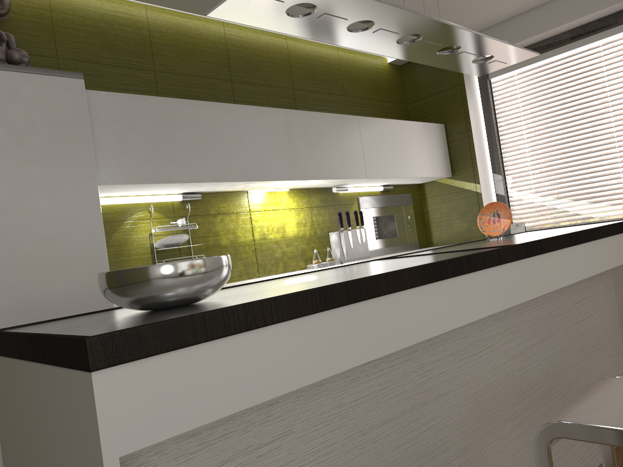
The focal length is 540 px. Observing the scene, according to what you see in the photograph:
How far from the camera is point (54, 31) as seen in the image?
8.74 ft

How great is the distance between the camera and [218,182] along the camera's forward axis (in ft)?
9.24

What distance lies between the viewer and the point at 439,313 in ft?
4.86

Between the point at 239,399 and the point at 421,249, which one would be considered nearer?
the point at 239,399

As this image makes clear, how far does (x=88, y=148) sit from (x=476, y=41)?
168 centimetres

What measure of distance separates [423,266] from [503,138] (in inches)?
125

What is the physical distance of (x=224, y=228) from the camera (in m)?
3.21

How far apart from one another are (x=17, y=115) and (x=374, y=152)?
89.7 inches

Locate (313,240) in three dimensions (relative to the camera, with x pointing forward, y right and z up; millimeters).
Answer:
(3691, 10, -48)

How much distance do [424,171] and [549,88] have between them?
1.08m

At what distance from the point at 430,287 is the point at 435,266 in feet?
0.20

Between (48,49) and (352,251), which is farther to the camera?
(352,251)

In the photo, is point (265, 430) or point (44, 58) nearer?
point (265, 430)

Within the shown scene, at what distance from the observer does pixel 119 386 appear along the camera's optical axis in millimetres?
863

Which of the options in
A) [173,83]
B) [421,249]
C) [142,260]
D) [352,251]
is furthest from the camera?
[421,249]

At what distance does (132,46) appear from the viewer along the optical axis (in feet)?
9.65

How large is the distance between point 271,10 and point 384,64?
9.69 ft

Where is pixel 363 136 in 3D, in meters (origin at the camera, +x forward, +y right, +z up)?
(3.66, 0.35, 0.66)

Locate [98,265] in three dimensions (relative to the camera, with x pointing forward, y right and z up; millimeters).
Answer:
(2212, -872, -131)

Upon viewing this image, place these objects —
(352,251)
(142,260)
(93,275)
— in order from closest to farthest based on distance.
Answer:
(93,275), (142,260), (352,251)

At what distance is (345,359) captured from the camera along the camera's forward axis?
1.21 meters

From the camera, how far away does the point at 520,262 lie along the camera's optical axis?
72.3 inches

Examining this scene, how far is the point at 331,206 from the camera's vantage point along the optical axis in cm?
385
